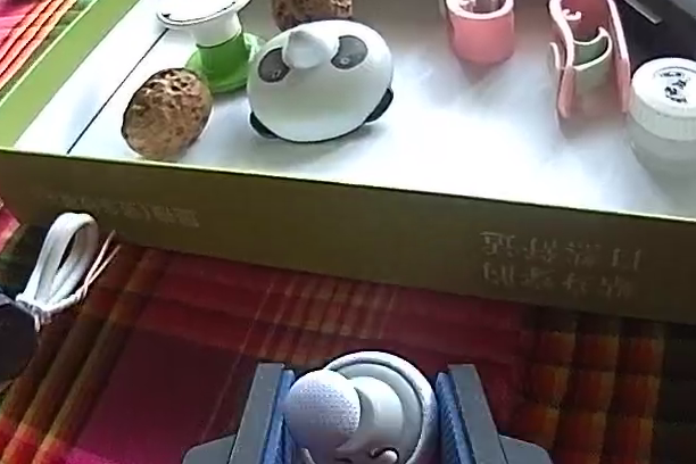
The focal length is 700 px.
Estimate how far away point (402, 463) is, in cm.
10.6
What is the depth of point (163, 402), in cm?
16.1
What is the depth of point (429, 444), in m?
0.108
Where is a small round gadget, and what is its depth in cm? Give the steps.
Position in the image: (365, 414)
Opposite edges: (303, 457), (432, 392)
Size in pixels = √((432 − 303)² + (457 − 392)²) = 144 px
Real size ≈ 2.3 cm
Distance = focal length × real size / size in pixels = 700 × 2.3 / 144 = 11.2 cm
